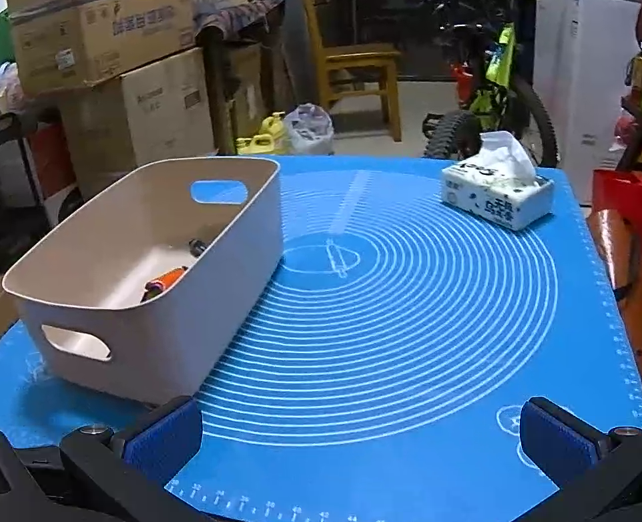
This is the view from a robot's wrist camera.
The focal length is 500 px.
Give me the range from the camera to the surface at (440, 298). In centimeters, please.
50.4 cm
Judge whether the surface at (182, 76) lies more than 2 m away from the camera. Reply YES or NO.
NO
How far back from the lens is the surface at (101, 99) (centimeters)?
112.3 cm
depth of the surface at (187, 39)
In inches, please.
51.9 in
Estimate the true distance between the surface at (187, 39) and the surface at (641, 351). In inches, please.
53.8 in
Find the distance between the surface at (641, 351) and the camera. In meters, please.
0.708 m
